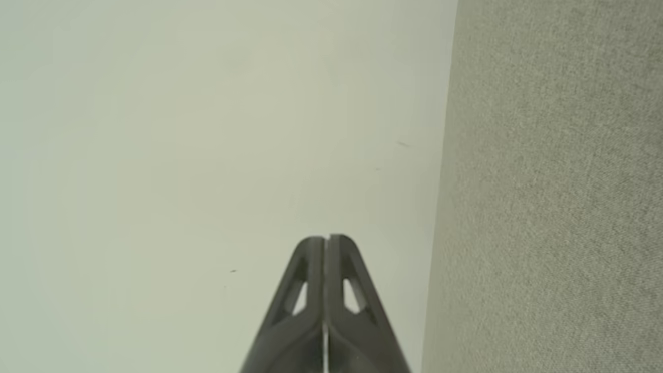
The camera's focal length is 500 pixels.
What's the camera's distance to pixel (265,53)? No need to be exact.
51 cm.
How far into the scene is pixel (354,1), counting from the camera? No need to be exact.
50 cm.
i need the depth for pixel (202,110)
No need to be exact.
52 cm.
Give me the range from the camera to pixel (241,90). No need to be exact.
51 cm.
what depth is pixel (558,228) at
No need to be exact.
24 cm.
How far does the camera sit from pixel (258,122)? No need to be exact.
52 cm.
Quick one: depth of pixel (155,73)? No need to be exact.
50 cm.
